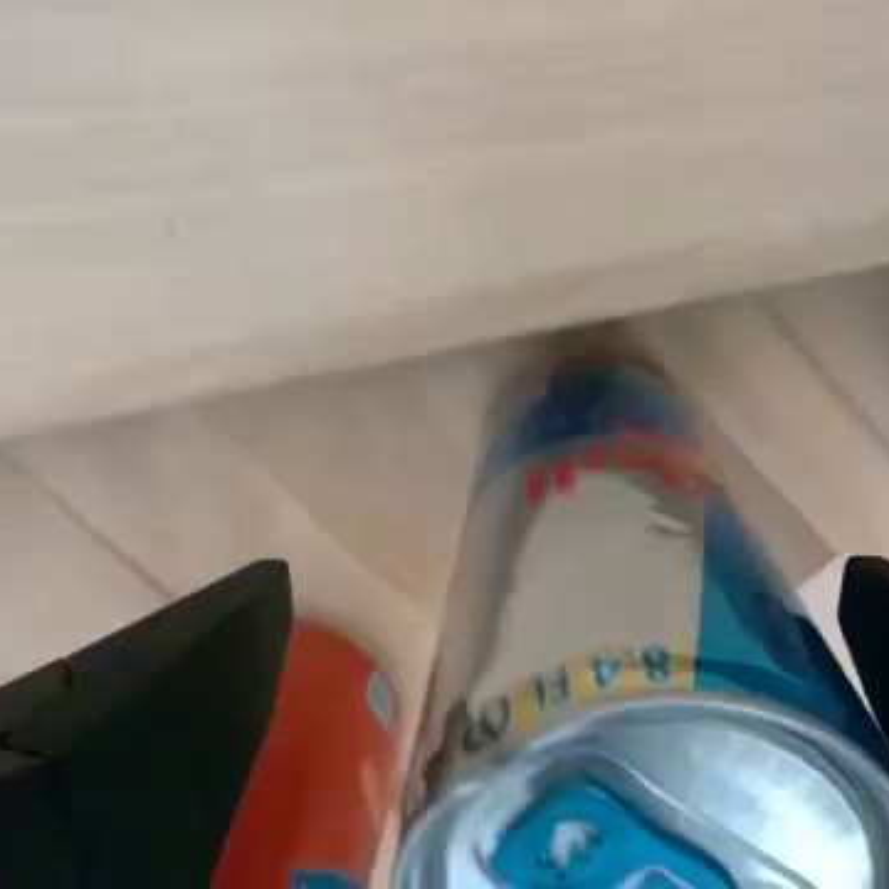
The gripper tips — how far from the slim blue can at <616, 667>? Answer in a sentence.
From the end effector fingertips to the slim blue can at <616, 667> it is 0.032 m.
